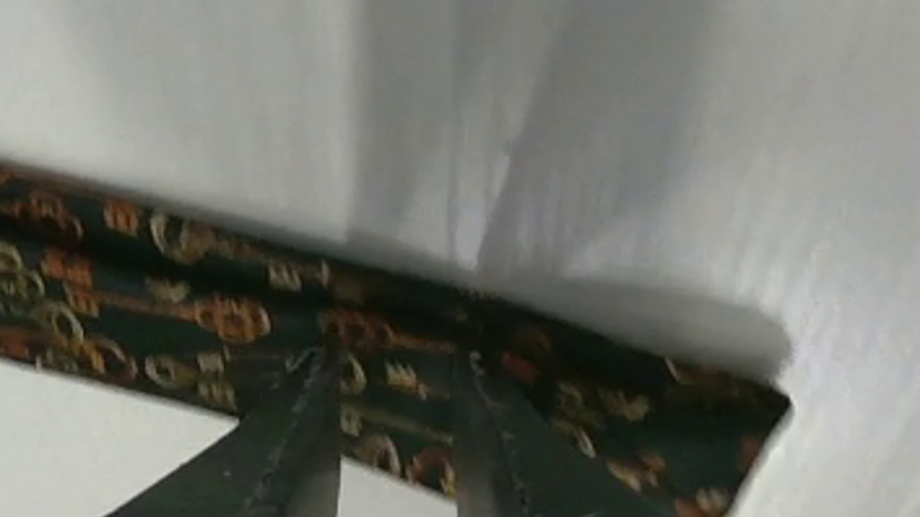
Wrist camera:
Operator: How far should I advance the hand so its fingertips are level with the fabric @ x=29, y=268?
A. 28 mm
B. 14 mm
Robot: A.
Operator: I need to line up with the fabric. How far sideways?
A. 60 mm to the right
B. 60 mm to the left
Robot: B.
